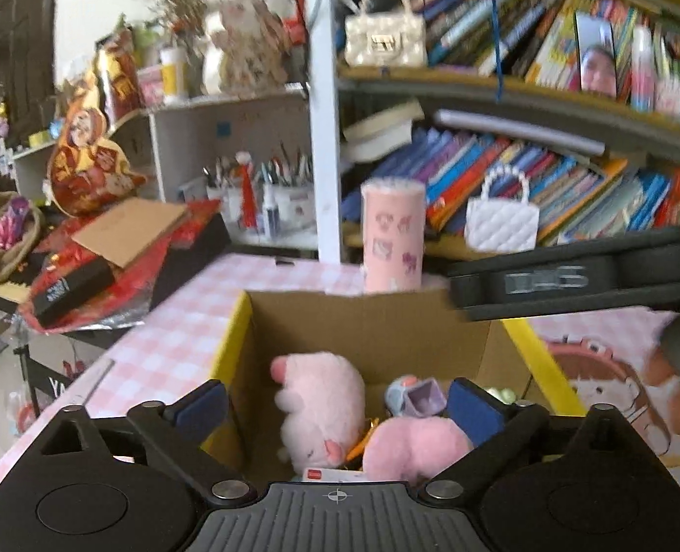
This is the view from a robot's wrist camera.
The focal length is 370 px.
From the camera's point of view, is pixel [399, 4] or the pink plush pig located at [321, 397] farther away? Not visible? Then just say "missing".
pixel [399, 4]
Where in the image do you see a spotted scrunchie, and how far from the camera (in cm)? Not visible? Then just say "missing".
missing
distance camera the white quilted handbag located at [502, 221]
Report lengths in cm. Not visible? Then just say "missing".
55.3
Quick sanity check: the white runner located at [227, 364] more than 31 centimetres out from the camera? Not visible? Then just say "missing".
missing
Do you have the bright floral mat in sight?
No.
